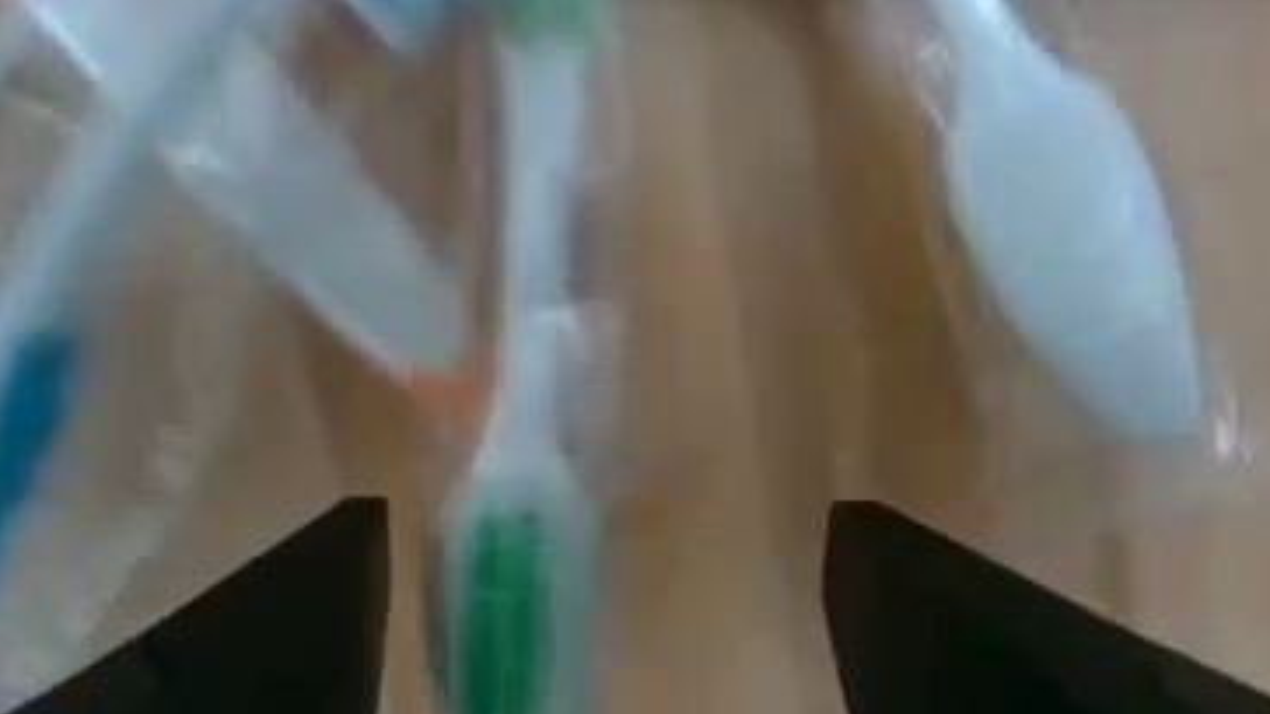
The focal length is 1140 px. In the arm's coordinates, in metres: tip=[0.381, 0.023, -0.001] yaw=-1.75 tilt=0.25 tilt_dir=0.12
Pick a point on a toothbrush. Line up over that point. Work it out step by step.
Toothbrush: at (1047, 173)
Going straight down, the gripper lands at: (610, 524)
Offset right in the picture ≈ 0.034 m
Offset up in the picture ≈ 0.036 m
Picture right, in the arm's axes = (cos(yaw), sin(yaw)) = (cos(-1.75), sin(-1.75)) = (-0.178, -0.984)
Picture up, in the arm's axes = (-sin(yaw), cos(yaw)) = (0.984, -0.178)
Move = offset right × picture right + offset up × picture up = 0.034 × (-0.178, -0.984) + 0.036 × (0.984, -0.178) = (0.029, -0.040) m
New position = tip + move = (0.381, 0.023) + (0.029, -0.040) = (0.410, -0.017) m
Distance to move = √(0.029² + (-0.040)²) = 0.049 m
Lined up already (within 0.02 m)? 0.049 ≥ 0.02, so no
